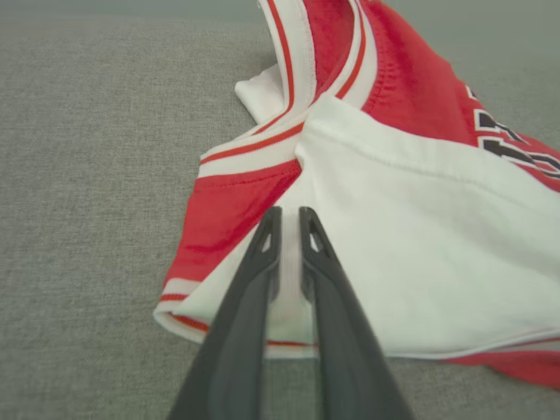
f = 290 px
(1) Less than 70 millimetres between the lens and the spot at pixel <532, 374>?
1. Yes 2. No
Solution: 2. No
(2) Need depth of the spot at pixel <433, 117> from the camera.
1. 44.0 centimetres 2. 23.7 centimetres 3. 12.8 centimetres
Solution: 3. 12.8 centimetres
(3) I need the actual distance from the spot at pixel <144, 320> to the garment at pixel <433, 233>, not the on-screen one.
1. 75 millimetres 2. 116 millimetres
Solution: 2. 116 millimetres
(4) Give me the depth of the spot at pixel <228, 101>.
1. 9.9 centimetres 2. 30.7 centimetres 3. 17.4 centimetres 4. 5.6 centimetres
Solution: 3. 17.4 centimetres
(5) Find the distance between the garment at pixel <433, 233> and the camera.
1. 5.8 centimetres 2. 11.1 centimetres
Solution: 2. 11.1 centimetres
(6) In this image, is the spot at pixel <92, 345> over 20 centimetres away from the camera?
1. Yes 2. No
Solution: 2. No
